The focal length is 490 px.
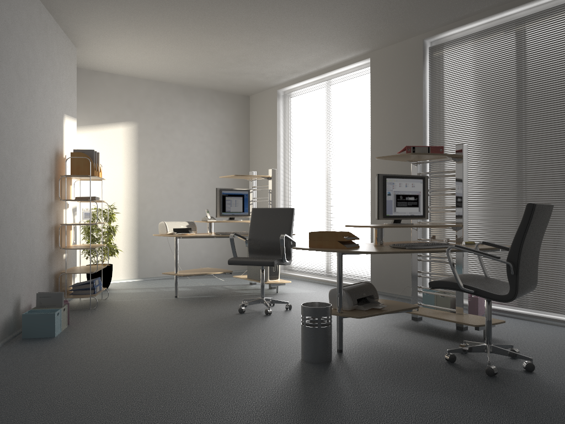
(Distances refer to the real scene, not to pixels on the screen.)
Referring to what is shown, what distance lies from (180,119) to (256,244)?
3.27 m

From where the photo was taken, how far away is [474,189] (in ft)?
16.5

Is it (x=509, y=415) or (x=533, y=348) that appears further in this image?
(x=533, y=348)

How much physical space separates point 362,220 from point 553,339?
299 cm

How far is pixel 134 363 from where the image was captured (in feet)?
10.6

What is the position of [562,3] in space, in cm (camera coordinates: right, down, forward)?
(249, -186, 435)

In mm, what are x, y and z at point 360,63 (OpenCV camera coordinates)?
(1011, -1926, 6336)

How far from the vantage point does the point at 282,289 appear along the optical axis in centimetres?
638

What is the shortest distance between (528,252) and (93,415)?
104 inches

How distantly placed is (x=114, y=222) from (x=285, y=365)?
462 cm

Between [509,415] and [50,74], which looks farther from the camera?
[50,74]

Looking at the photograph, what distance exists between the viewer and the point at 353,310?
356cm

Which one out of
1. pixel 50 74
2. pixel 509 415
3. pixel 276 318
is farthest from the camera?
pixel 50 74

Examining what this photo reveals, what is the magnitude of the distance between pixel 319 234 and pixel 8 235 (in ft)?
8.02

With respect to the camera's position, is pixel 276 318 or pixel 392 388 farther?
pixel 276 318

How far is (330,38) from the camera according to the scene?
221 inches

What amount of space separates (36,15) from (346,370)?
13.5 feet

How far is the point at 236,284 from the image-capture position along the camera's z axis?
22.2 feet

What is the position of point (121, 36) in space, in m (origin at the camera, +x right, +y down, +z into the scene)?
(-1.82, -1.99, 5.53)

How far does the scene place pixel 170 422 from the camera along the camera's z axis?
2312 millimetres

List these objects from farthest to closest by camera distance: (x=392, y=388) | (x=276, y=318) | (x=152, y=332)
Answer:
(x=276, y=318) > (x=152, y=332) > (x=392, y=388)

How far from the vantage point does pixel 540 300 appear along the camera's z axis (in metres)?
4.50

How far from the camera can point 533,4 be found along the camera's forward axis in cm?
456
